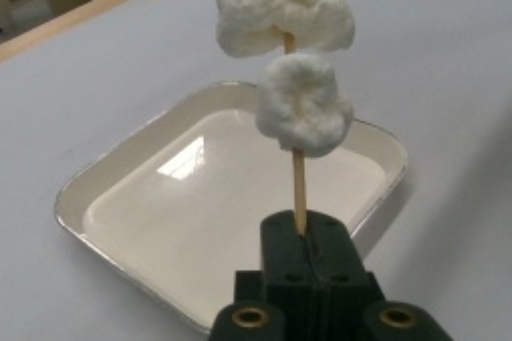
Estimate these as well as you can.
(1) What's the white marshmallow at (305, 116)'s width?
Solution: about 0.021 m
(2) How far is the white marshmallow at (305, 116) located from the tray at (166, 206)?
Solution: about 0.163 m
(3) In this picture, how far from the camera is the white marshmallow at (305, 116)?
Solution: about 0.096 m
